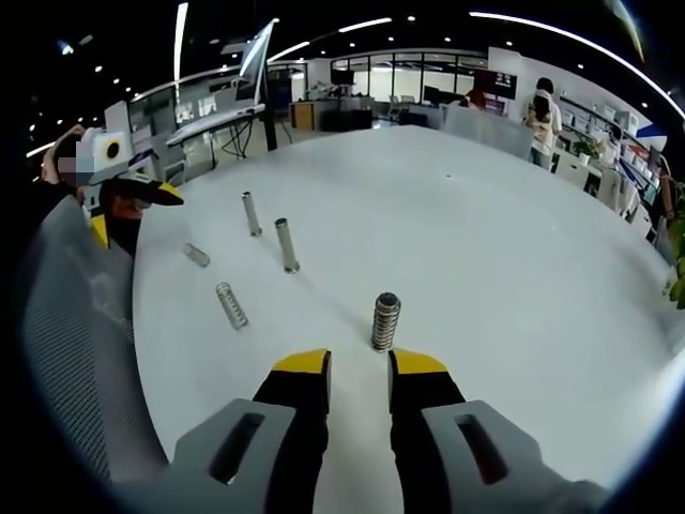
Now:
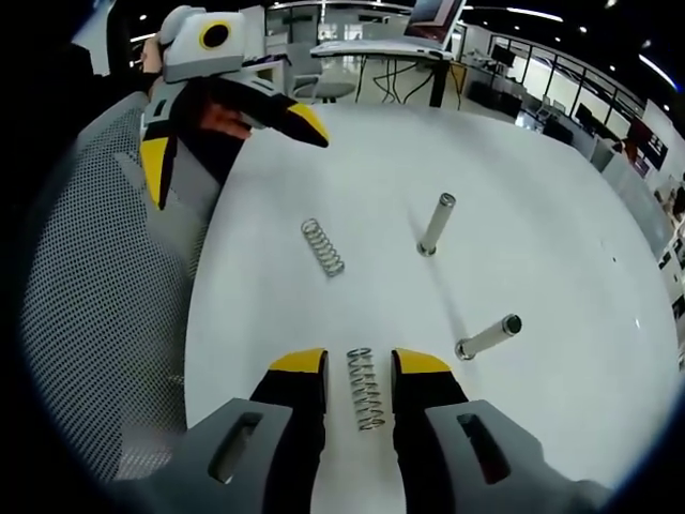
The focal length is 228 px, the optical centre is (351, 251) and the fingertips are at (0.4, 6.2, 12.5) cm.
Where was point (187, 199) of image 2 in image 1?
[115, 270]
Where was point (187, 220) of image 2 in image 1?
[116, 291]
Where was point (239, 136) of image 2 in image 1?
[136, 217]
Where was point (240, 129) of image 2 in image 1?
[134, 212]
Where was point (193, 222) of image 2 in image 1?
[119, 292]
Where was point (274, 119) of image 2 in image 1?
[155, 196]
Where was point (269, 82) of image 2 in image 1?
[145, 175]
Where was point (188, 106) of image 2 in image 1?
[105, 201]
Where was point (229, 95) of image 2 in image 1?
[125, 189]
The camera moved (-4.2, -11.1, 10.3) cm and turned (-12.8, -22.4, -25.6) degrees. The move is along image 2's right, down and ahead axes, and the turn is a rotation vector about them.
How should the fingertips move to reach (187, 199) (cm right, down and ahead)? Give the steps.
Match in image 1: (115, 270)
Lens distortion: too large to triangulate
Estimated depth: about 18.8 cm
Right of the camera: about -17.2 cm
Down from the camera: about -5.4 cm
From the fingertips = (right, down, depth) - fingertips = (-17.2, -5.4, 18.8) - (0.4, 6.2, 12.5) = (-17.6, -11.6, 6.3) cm
Would closing now pinch that exact spot? no
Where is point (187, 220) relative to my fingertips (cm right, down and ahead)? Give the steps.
Match in image 1: (116, 291)
Lens distortion: too large to triangulate
Estimated depth: about 18.4 cm
Right of the camera: about -16.5 cm
Down from the camera: about -3.2 cm
From the fingertips = (right, down, depth) - fingertips = (-16.5, -3.2, 18.4) - (0.4, 6.2, 12.5) = (-16.9, -9.4, 5.9) cm
Would closing now pinch that exact spot? no
